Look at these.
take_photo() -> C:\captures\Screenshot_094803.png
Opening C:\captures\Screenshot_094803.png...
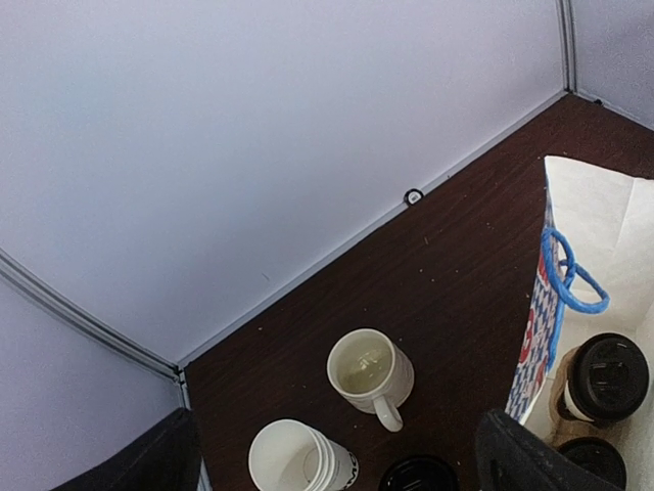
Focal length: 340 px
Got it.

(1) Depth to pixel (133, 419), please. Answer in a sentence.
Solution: Seen from the camera, pixel (133, 419) lies at a depth of 48.4 cm.
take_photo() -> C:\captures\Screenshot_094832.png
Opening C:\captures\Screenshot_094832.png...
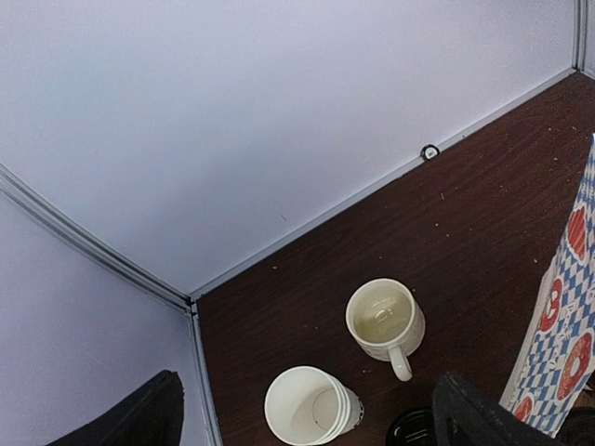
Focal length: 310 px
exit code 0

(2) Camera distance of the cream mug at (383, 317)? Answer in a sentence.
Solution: The scene depth at the cream mug at (383, 317) is 44.5 cm.
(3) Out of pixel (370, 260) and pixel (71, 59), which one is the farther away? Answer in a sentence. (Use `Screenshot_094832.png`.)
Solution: Out of pixel (370, 260) and pixel (71, 59), the one further from the camera is pixel (370, 260).
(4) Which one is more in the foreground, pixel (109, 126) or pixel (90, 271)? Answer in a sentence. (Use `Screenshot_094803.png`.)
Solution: Comparing pixel (109, 126) with pixel (90, 271), the nearer to the camera is pixel (109, 126).
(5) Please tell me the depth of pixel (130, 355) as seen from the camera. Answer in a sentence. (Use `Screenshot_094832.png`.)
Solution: Relative to the camera, pixel (130, 355) sits at a depth of 45.5 cm.
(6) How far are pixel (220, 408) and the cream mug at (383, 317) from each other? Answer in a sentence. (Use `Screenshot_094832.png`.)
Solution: Going straight from pixel (220, 408) to the cream mug at (383, 317) covers 32.5 cm.
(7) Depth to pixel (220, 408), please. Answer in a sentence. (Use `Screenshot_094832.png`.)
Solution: Pixel (220, 408) lies at roughly 47.9 cm from the camera.
